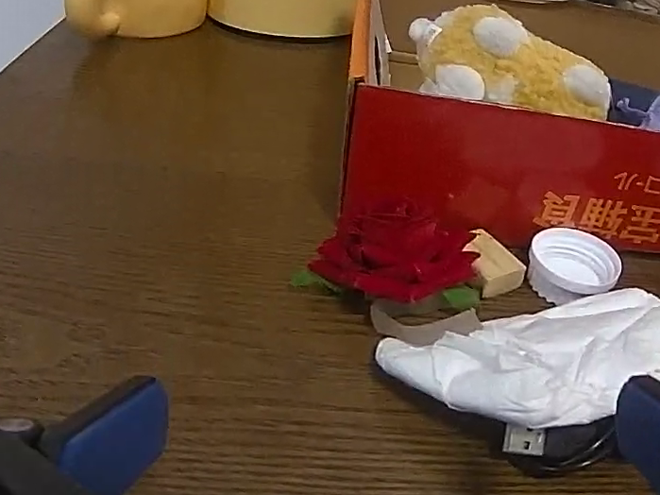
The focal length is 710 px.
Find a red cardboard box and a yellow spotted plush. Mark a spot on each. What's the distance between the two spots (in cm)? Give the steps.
Red cardboard box: pixel (504, 171), depth ≈ 29.7 cm
Yellow spotted plush: pixel (479, 52), depth ≈ 32.8 cm
Gap in the image plane ≈ 5.9 cm
Depth gap = 32.8 − 29.7 = 3.1 cm
Straight-line distance = √(gap in the image plane² + depth gap²) = √(5.9² + 3.1²) = 6.7 cm
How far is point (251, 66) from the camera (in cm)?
46.6
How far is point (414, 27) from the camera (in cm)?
36.3
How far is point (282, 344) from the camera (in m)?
0.25
